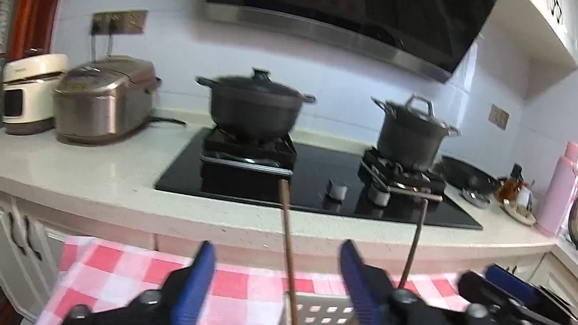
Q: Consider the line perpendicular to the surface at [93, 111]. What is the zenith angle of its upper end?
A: Around 84 degrees.
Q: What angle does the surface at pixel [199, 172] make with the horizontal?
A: Around 1 degree.
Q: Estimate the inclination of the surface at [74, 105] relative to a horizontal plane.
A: Around 84 degrees.
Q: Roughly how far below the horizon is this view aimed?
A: Around 18 degrees.
